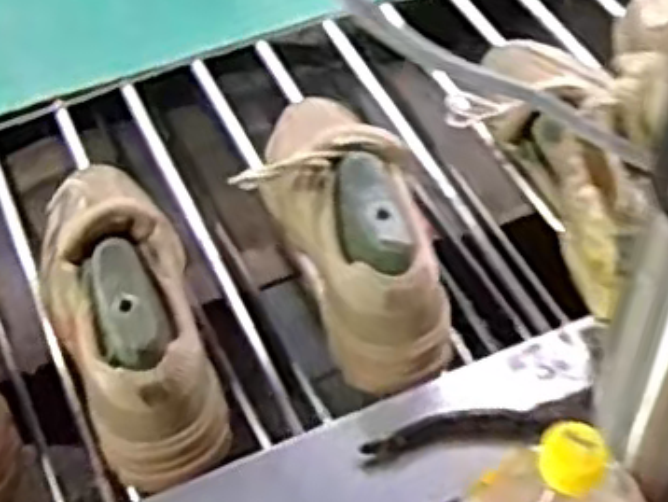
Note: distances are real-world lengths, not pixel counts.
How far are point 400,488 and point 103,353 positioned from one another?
0.22 m

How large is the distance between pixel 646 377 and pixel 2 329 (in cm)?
94.6

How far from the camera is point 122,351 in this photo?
2.353ft

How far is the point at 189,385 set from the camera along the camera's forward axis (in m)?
0.76

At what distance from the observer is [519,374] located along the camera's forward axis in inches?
32.29

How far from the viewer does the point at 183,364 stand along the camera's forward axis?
29.74 inches

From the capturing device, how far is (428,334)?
32.13 inches

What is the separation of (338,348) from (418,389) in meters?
0.07

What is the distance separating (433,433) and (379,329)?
0.08 metres

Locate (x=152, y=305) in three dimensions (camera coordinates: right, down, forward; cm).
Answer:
(-12.3, 3.6, 75.3)

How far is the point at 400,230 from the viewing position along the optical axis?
781mm

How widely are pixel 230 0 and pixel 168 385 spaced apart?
692 millimetres

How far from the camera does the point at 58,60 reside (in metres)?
1.28

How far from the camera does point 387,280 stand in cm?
76.7

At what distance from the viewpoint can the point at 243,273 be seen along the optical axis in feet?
4.46

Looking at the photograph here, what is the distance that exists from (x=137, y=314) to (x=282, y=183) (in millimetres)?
218

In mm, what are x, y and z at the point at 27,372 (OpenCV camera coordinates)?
(-375, 148, 1366)

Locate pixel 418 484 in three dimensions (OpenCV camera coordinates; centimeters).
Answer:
(5.7, 15.7, 75.3)
